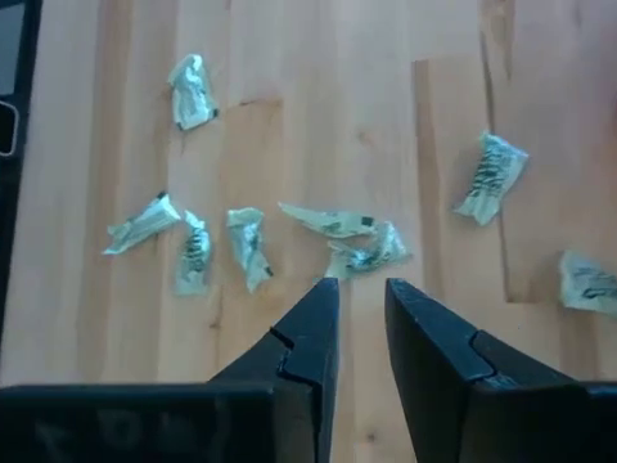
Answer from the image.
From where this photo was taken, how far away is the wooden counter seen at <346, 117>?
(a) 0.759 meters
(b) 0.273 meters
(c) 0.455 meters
b
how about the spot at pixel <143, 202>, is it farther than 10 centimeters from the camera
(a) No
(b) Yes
b
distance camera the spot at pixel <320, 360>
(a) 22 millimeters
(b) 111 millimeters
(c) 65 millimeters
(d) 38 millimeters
c
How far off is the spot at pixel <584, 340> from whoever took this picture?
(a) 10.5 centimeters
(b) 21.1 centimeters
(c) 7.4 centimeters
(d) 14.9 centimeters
b
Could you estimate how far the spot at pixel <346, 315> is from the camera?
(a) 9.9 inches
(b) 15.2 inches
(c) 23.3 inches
a
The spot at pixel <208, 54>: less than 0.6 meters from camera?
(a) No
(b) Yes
b
